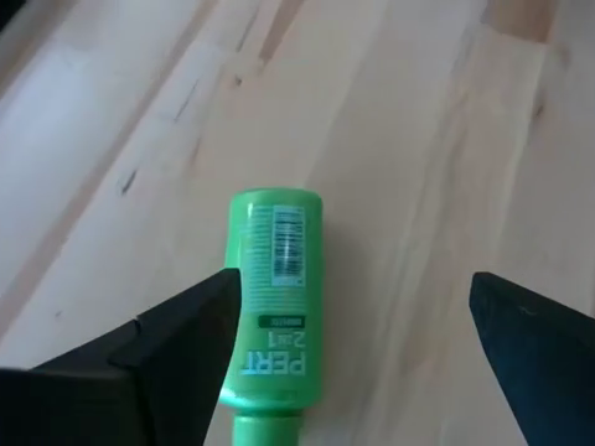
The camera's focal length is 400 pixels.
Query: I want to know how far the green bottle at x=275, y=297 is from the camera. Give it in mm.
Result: 142 mm
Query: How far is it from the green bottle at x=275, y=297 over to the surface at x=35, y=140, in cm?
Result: 14.3 cm
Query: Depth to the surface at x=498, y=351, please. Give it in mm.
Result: 89 mm
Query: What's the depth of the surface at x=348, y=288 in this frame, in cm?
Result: 16.8 cm
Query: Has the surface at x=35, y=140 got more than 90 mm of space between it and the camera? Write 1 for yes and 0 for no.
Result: 1
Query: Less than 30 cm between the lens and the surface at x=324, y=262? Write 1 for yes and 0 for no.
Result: 1
